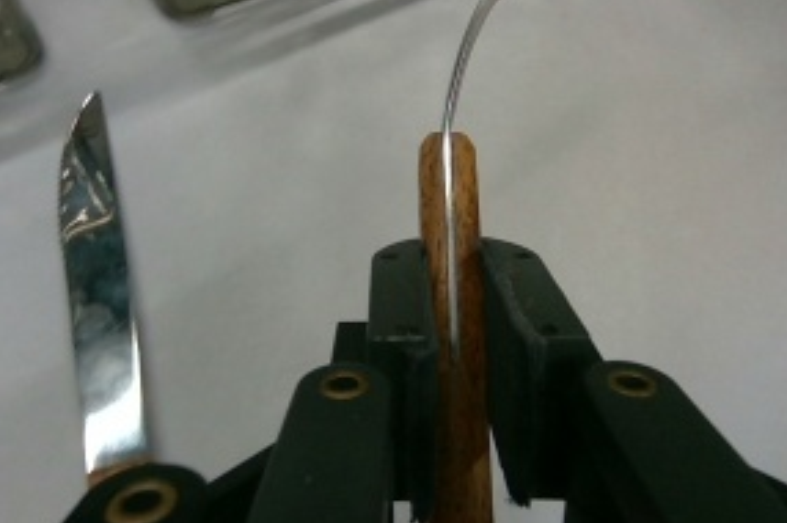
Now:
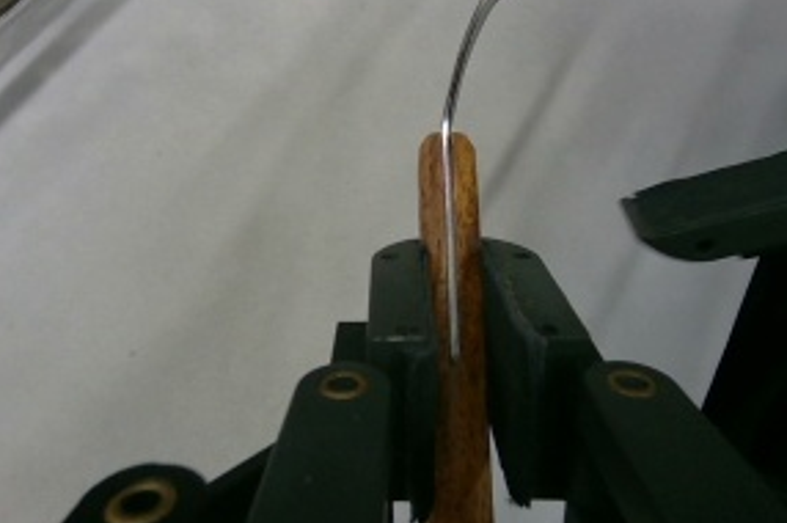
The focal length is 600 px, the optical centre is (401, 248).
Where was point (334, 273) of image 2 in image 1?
[645, 207]
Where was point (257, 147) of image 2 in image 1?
[601, 92]
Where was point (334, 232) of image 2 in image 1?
[650, 177]
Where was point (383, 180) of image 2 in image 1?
[697, 155]
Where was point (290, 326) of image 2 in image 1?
[602, 230]
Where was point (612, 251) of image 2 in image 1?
out of view
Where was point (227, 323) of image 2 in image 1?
[552, 207]
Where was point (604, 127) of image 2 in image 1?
out of view
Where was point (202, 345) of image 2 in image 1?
[529, 215]
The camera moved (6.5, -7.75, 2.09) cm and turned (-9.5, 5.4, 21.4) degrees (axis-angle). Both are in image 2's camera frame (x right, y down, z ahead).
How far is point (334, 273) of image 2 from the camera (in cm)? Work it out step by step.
Same point in image 1: (645, 207)
Lens distortion: small
With the camera's turn undone = (645, 207) rotated by (9.5, -5.4, -21.4) degrees = (540, 33)
Parallax in y = 33 - 273 = -240 px
Pixels from centre = 33 - 248 = -215 px
Depth = (focal length × move down - pixels from centre × move ahead) / parallax = (600 × (-7.75) - (-215) × 2.09) / (-240) = (-4650 - (-449.35)) / (-240) = -4200.65 / (-240) = 17.5 cm
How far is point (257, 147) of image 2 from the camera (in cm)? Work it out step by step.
Same point in image 1: (601, 92)
Lens distortion: small
With the camera's turn undone = (601, 92) rotated by (9.5, -5.4, -21.4) degrees = (460, -69)
Parallax in y = -69 - 147 = -216 px
Pixels from centre = -69 - 248 = -317 px
Depth = (focal length × move down - pixels from centre × move ahead) / parallax = (600 × (-7.75) - (-317) × 2.09) / (-216) = (-4650 - (-662.53)) / (-216) = -3987.47 / (-216) = 18.5 cm
